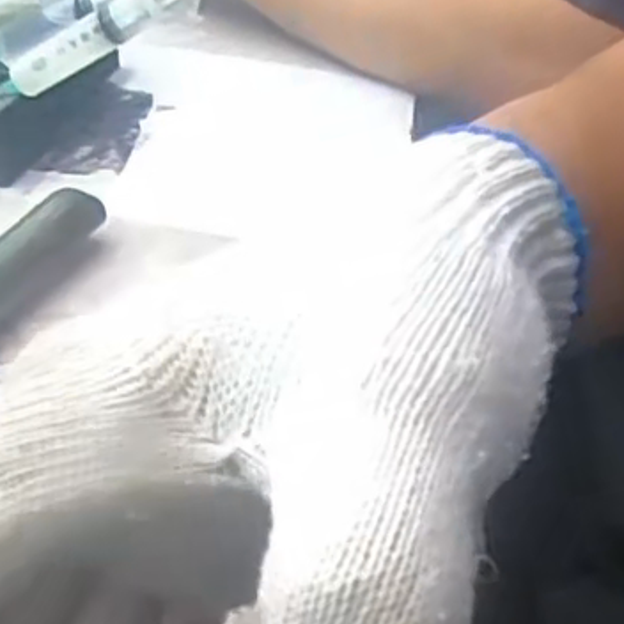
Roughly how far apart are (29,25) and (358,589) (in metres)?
0.375

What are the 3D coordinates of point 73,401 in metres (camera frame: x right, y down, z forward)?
(-0.040, 0.015, 0.175)

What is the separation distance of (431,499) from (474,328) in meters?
0.037

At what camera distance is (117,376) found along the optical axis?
174mm

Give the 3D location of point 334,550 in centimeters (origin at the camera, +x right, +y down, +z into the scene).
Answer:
(0.3, 3.2, 14.0)

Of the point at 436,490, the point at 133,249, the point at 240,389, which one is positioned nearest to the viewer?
the point at 436,490

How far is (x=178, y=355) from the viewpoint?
0.569 ft

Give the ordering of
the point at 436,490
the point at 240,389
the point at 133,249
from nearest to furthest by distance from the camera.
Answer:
the point at 436,490 < the point at 240,389 < the point at 133,249

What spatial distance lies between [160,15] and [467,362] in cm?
28.2

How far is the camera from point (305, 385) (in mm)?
163

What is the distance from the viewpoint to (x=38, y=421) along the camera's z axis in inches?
6.92

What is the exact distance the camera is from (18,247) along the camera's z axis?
0.369 meters

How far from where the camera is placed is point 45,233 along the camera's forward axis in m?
0.380

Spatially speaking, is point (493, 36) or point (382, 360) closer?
point (382, 360)

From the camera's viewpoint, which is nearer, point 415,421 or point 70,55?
point 415,421

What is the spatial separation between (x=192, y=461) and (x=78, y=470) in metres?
0.019

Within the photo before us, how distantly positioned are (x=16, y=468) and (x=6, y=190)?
0.286 meters

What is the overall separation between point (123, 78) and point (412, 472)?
41.9 cm

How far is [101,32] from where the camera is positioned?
413 mm

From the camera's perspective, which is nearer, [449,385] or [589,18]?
[449,385]

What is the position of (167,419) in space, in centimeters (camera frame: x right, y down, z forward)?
(-2.4, 1.8, 17.2)

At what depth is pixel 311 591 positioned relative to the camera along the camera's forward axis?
139 mm

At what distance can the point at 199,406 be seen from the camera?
172 millimetres
